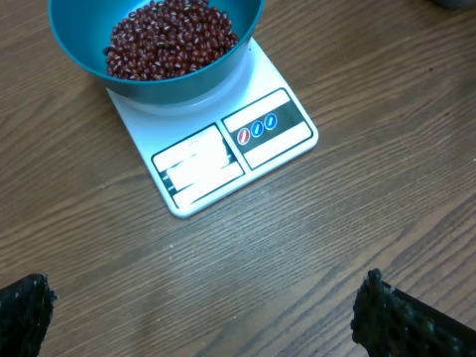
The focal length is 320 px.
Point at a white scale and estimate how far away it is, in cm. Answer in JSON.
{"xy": [214, 139], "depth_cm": 29.3}
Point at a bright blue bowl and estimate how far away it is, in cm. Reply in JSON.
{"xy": [84, 19], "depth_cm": 27.9}
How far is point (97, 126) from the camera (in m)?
0.329
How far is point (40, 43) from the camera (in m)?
0.368
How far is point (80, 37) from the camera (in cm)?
27.1
